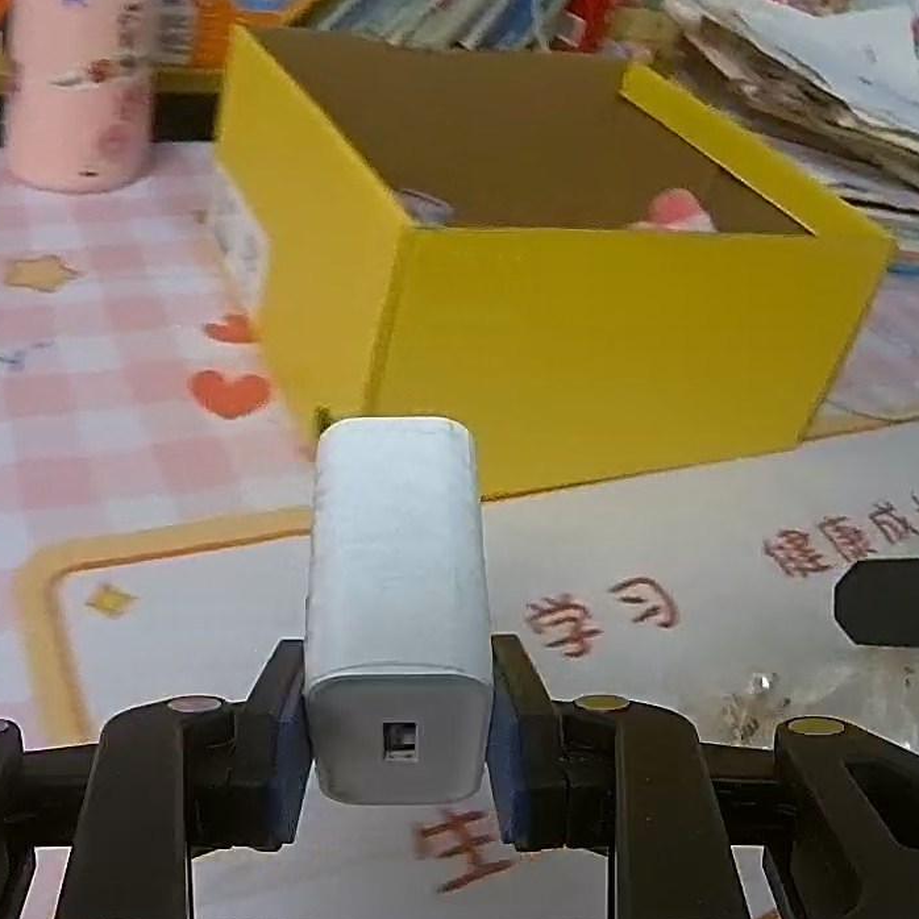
If the yellow box at pixel [577, 306] stays put, which way does the white charger go to reach it, right or left?
[A] left
[B] right
B
With the gripper camera view in mind, would the white charger be narrower than 5 centimeters?
[A] No
[B] Yes
B
For reaching the yellow box at pixel [577, 306], does the white charger go up or down in the picture?
[A] down
[B] up
B
With the white charger as the destination, does the yellow box at pixel [577, 306] travel closer to the camera or farther from the camera?
[A] farther
[B] closer
B
